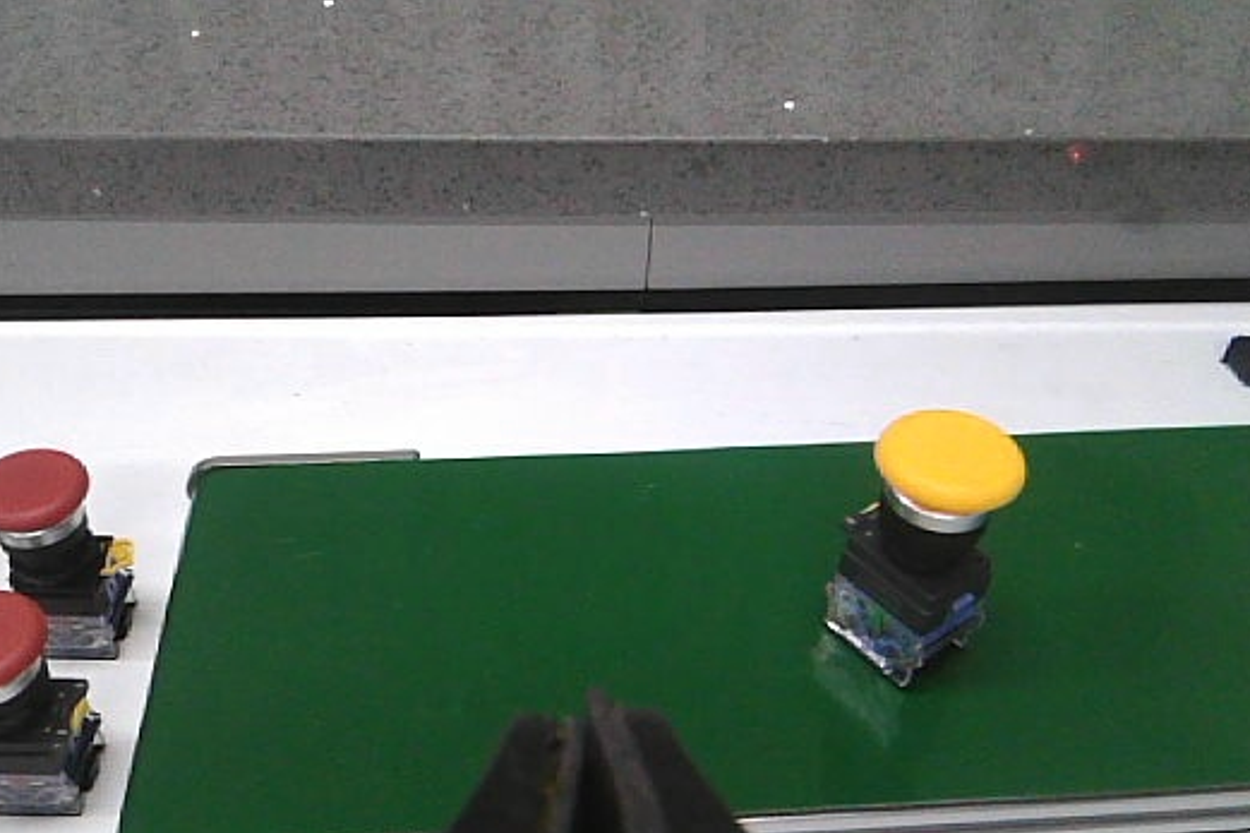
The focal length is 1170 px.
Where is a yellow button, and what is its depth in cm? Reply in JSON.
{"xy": [951, 459], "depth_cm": 30.7}
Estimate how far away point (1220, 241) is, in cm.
60.2
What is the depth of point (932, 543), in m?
0.314
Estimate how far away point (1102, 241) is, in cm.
59.7
